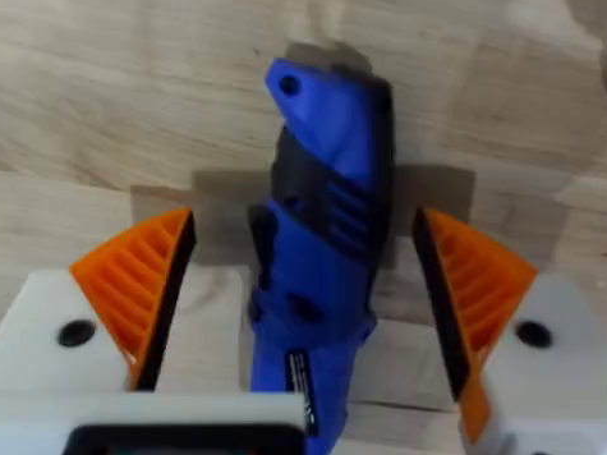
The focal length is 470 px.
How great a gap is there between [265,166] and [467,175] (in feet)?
0.288

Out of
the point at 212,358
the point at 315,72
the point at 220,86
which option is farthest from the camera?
the point at 212,358

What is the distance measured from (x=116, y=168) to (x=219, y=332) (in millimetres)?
94

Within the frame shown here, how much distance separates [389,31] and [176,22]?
0.082 m

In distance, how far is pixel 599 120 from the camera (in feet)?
0.636

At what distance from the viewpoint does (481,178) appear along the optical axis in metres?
0.204

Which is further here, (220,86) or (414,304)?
(414,304)

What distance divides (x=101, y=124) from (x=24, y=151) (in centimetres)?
3.7

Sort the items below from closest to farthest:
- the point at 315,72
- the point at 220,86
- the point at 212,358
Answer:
the point at 315,72 < the point at 220,86 < the point at 212,358

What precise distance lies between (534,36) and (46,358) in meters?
0.206

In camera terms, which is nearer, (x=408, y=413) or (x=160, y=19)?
(x=160, y=19)

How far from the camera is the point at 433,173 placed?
0.203 metres

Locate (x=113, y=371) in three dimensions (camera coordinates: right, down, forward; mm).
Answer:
(-55, 42, 135)

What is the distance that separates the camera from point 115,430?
11.2 centimetres

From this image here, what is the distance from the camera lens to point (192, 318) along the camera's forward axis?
0.232m

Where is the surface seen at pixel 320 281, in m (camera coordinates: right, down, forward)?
(0.006, 0.021, 0.181)

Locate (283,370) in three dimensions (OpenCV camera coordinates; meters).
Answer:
(-0.009, 0.061, 0.199)

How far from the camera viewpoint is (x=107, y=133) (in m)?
0.195

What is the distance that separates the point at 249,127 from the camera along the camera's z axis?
0.638ft

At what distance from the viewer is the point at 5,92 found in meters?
0.188

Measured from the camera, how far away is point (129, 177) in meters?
0.203

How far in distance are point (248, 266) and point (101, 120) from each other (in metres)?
0.090

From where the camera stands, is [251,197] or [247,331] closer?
[251,197]
